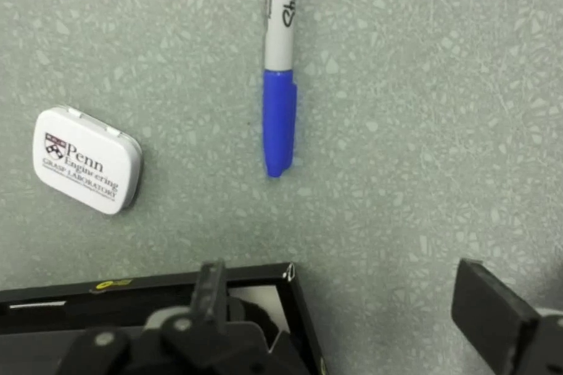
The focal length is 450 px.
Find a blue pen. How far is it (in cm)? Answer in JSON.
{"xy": [280, 90], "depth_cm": 19.9}
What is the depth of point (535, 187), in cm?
20.0
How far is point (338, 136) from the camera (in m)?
0.214
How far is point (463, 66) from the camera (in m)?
0.184
